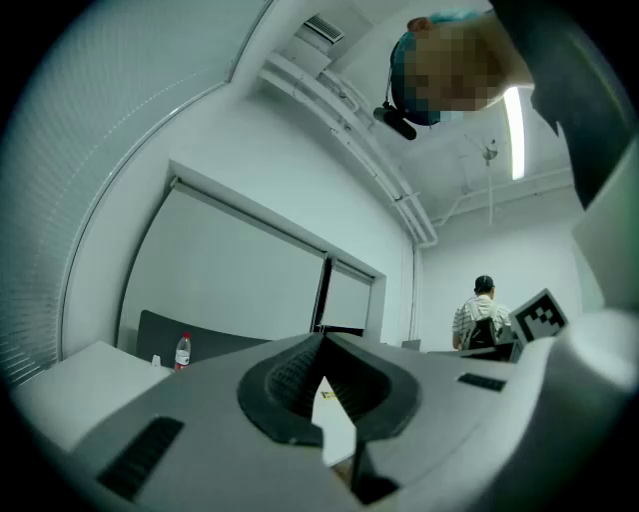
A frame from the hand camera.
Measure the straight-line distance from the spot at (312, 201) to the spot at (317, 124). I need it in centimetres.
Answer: 120.6
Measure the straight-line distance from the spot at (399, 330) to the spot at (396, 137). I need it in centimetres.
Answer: 272.4
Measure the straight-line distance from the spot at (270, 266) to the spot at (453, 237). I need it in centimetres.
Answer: 324.8
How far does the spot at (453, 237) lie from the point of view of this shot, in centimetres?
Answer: 232.3
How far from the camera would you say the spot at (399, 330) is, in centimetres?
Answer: 172.3
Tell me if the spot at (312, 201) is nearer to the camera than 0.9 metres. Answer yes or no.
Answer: No.
